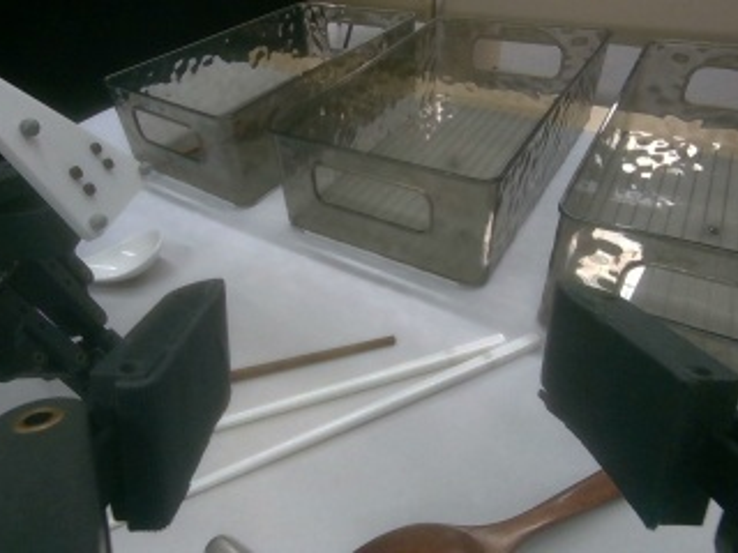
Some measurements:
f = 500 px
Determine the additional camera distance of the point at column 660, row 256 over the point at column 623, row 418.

How much farther the point at column 660, row 256 is than the point at column 623, row 418 from the camera: 142 millimeters.

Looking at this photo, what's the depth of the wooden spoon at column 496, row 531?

The camera is separated from the wooden spoon at column 496, row 531 by 198 millimeters.

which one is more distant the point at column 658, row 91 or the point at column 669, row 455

When the point at column 658, row 91 and the point at column 669, row 455 are compared by camera distance, the farther is the point at column 658, row 91.

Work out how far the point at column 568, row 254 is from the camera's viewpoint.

The camera is separated from the point at column 568, row 254 by 248 millimeters.

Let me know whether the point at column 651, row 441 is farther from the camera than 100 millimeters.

Nope.

